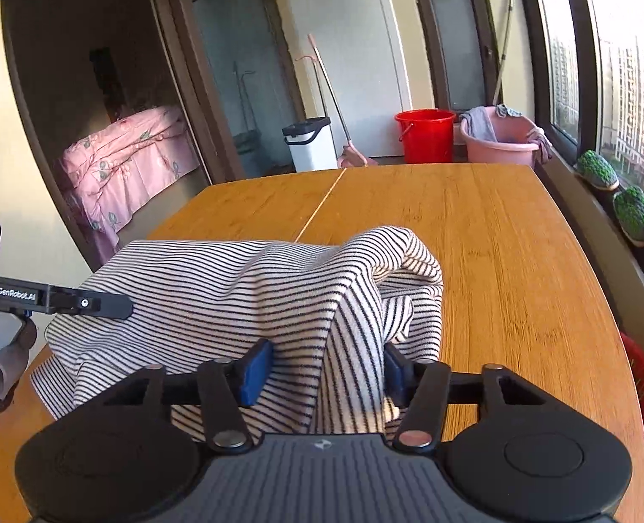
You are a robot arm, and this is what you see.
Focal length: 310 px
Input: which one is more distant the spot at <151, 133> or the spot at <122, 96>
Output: spot at <122, 96>
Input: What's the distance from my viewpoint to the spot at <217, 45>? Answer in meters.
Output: 1.61
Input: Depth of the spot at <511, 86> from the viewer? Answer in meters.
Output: 1.37
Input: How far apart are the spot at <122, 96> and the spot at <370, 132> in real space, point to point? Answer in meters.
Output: 3.21
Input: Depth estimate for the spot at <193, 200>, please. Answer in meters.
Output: 0.50
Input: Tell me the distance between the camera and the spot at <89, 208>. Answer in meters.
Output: 1.15
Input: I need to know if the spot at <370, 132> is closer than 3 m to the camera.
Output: Yes.
